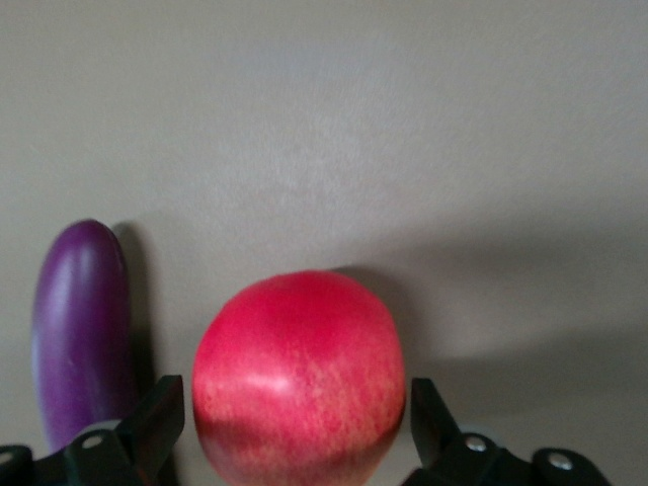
* **the red pomegranate at (300, 375) z-depth:** 10.8 cm
* **the point at (381, 385) camera distance:** 11.5 cm
* **the point at (372, 457)/the point at (368, 209) farther from lens:** the point at (368, 209)
* **the point at (429, 359) depth from viewpoint:** 16.9 cm
* **the point at (489, 246) depth from viewpoint:** 16.0 cm
* **the red pomegranate at (300, 375) → the point at (429, 359) length:** 8.2 cm
